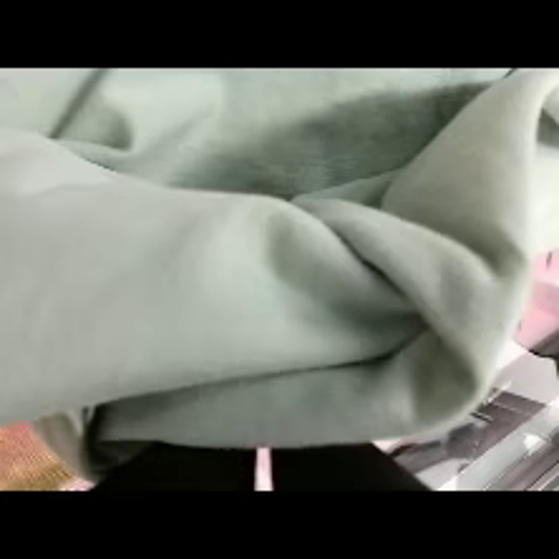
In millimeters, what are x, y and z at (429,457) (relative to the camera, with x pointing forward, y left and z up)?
(380, -94, -111)

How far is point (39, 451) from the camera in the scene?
22.3cm

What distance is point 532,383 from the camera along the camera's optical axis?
0.43 metres

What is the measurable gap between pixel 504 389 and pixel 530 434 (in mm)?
50

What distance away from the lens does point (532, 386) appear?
431mm

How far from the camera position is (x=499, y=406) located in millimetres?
411

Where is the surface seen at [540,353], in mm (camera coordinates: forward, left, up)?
(438, -187, -53)

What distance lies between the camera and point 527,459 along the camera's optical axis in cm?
44.7

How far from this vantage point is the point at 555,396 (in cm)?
44.1

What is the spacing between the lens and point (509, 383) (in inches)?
16.46

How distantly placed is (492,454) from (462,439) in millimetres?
39

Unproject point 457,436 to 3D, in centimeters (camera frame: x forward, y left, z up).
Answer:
(39.0, -11.4, -10.1)

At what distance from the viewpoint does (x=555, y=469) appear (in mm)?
477

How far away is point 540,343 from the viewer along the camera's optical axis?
433 millimetres
